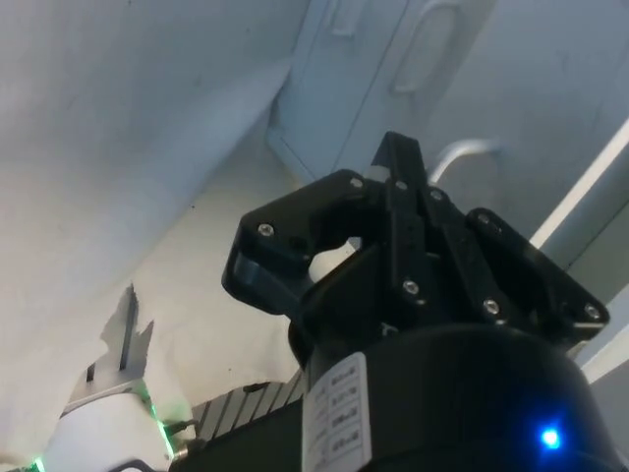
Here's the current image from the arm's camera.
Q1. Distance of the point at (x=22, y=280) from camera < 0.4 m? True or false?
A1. false

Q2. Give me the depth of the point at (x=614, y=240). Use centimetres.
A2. Somewhere near 33.4 cm.

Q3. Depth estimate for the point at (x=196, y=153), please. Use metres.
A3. I'd say 0.531 m.

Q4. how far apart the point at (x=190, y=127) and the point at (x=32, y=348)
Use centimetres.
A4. They're about 28.8 cm apart.

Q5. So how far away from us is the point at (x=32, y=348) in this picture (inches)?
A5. Around 24.0 in.

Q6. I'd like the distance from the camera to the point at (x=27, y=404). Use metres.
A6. That's 0.659 m.

